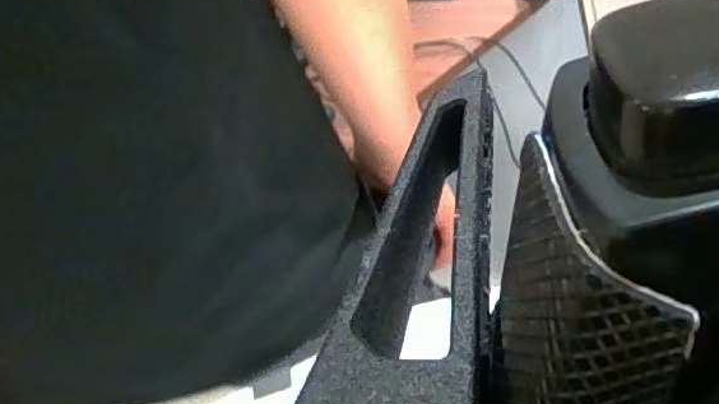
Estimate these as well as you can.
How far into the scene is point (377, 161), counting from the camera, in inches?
Approximately 22.4 in.
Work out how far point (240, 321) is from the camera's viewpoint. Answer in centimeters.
Estimated at 51.4 cm.
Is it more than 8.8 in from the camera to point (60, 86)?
Yes
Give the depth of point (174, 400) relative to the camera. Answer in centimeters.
Looks like 53.3 cm.
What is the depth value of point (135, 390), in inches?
Its depth is about 20.9 in.
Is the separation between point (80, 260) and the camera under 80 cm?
Yes
